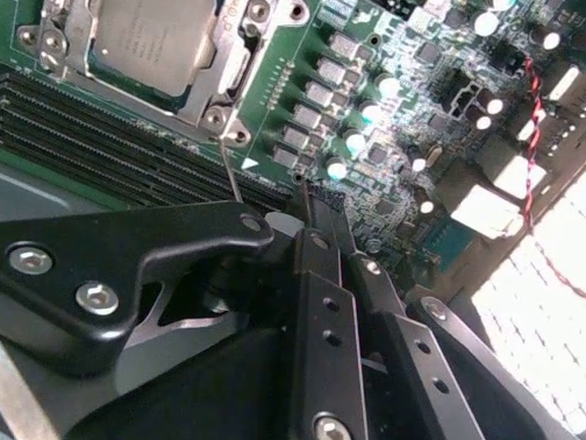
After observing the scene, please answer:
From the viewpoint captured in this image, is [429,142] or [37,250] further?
[429,142]

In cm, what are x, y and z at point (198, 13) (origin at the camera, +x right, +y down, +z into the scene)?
(-3.5, -7.7, 17.3)

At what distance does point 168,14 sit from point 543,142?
0.154 meters

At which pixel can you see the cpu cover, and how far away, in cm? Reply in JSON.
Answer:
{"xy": [222, 52], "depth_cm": 18.0}

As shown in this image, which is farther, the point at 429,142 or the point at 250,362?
the point at 429,142

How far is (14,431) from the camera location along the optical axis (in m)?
0.065

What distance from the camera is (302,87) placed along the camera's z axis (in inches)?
7.63

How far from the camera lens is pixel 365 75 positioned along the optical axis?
0.190 m

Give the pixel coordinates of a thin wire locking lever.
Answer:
(229, 170)

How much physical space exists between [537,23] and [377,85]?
0.064 m

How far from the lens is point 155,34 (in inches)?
6.97

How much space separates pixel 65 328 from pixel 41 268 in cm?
1.2

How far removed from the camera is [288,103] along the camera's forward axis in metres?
0.197

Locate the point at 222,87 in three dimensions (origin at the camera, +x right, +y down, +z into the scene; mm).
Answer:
(-28, -53, 187)

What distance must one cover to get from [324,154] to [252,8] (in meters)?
0.067

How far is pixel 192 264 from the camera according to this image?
0.324 ft

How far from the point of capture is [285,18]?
0.587ft

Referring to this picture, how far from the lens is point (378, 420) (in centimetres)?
7.8
